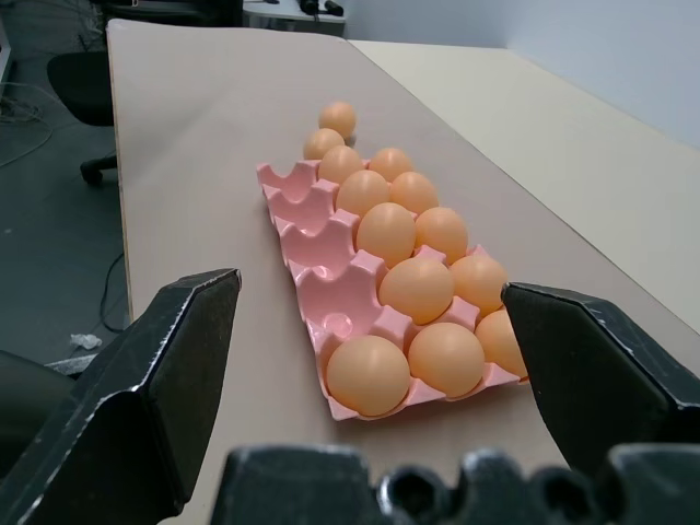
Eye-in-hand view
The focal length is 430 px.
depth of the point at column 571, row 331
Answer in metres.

0.076 metres.

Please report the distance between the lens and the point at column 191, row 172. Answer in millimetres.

375 millimetres.

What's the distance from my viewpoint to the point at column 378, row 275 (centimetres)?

25.9 centimetres.

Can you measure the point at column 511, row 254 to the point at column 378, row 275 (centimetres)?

14.8 centimetres.

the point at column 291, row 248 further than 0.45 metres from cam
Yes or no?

No.

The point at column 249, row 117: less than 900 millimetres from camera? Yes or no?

Yes.

